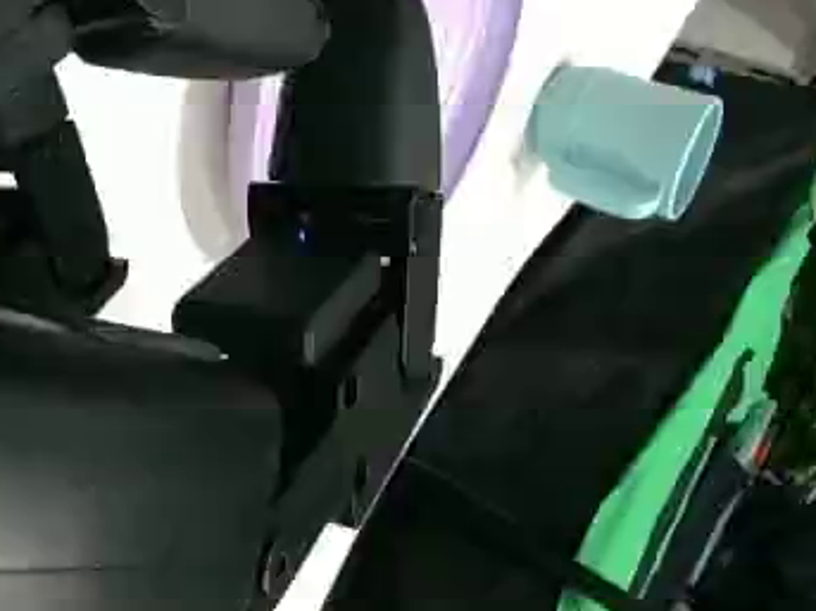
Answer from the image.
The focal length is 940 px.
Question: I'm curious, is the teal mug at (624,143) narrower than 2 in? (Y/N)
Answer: N.

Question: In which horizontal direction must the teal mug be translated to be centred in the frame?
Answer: Left.

